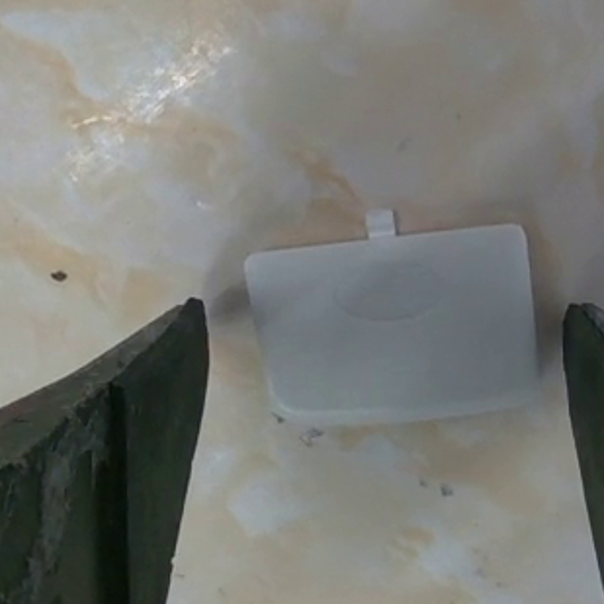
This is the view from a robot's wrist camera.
Question: how wide the small cover plate located at (395,323) is?
Answer: 5.0 centimeters

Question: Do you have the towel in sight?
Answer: No

